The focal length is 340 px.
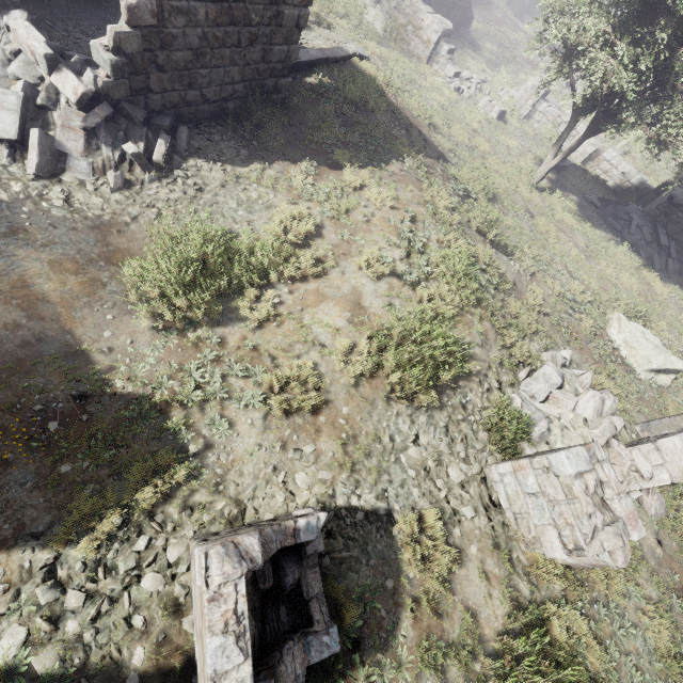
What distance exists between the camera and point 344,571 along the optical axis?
170 inches

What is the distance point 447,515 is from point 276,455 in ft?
9.01

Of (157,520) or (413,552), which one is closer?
(157,520)

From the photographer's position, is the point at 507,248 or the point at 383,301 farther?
the point at 507,248

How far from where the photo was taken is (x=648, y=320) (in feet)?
39.2

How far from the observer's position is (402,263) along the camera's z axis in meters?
7.46

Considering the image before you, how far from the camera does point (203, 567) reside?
2.39m

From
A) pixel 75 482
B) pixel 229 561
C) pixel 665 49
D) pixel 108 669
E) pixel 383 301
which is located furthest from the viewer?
pixel 665 49

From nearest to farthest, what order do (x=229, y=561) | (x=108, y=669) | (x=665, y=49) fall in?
(x=229, y=561) < (x=108, y=669) < (x=665, y=49)

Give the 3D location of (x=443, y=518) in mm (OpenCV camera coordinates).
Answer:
(1529, 2651, 5125)

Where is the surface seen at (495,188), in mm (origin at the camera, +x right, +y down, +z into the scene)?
(5881, -5840, 13023)

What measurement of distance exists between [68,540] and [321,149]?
32.0 feet

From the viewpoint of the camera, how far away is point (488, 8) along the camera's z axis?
36.9 metres

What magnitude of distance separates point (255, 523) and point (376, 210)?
708cm

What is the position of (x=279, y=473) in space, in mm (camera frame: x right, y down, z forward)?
(-874, 1845, 4781)

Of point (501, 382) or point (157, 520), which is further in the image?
point (501, 382)

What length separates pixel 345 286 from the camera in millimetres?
6816

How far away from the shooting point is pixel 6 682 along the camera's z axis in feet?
9.71

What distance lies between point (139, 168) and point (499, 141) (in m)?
17.2

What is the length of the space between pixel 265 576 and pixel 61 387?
3571 millimetres

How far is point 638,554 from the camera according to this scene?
237 inches

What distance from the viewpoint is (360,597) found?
13.9 ft

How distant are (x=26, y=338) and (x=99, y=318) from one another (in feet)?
2.92
